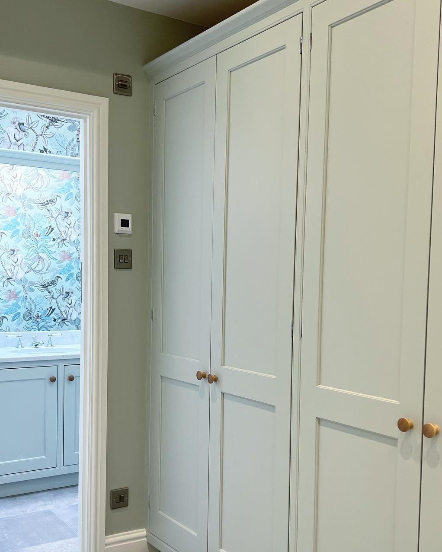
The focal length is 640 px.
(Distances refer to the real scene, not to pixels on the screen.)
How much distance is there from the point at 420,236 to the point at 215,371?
1096mm

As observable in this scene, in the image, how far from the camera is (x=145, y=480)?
3046mm

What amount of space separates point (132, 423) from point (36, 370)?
1.21 m

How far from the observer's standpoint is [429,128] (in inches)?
68.0

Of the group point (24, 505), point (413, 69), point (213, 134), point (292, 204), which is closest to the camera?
point (413, 69)

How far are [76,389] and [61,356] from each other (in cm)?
25

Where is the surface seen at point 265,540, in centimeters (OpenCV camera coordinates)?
(16, 95, 228)

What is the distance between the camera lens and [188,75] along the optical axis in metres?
2.74

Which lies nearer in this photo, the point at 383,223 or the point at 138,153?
the point at 383,223

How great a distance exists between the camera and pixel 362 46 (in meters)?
1.93

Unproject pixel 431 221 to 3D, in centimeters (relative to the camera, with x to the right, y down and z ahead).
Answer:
(55, -14, 172)

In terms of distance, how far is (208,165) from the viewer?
2.60 m

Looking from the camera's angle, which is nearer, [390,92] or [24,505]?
[390,92]

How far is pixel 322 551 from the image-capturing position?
2.03 metres

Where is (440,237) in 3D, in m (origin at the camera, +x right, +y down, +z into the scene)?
(0.57, -0.10, 1.69)

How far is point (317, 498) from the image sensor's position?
2.06m

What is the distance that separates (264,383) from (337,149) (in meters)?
0.85

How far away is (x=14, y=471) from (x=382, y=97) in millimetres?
3163

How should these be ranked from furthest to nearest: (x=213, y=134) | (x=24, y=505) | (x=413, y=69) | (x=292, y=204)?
(x=24, y=505) → (x=213, y=134) → (x=292, y=204) → (x=413, y=69)

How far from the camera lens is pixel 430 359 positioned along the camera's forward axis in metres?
1.71

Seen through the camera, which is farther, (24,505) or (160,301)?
(24,505)

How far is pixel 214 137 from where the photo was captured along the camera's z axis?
8.43ft

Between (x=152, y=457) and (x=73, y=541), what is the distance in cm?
73
